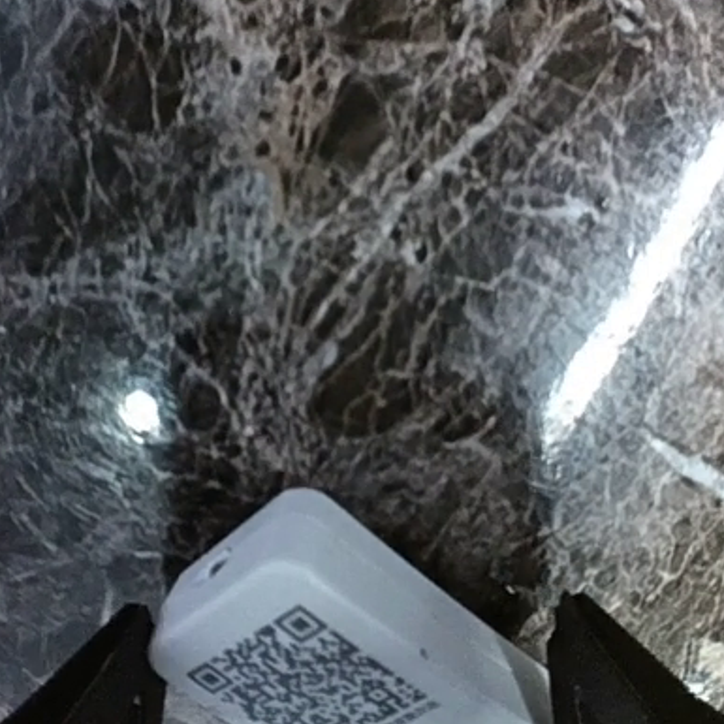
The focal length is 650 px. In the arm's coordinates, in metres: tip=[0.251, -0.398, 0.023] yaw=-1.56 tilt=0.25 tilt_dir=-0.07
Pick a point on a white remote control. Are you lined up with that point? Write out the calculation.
White remote control: pixel (298, 630)
Going straight down, the gripper lands at: (358, 636)
Error right in the picture: about -0.009 m
Error up in the picture: about 0.010 m
Picture right, in the arm's axes = (cos(yaw), sin(yaw)) = (cos(-1.56), sin(-1.56)) = (0.011, -1.000)
Picture up, in the arm's axes = (-sin(yaw), cos(yaw)) = (1.000, 0.011)
Move = error right * picture right + error up * picture up = -0.009 * (0.011, -1.000) + 0.010 * (1.000, 0.011) = (0.010, 0.009) m
Goal = tip + move = (0.251, -0.398) + (0.010, 0.009) = (0.261, -0.389) m
Distance to move = sqrt(0.010^2 + 0.009^2) = 0.013 m
Lined up (within 0.02 m)? 0.013 < 0.02, so yes
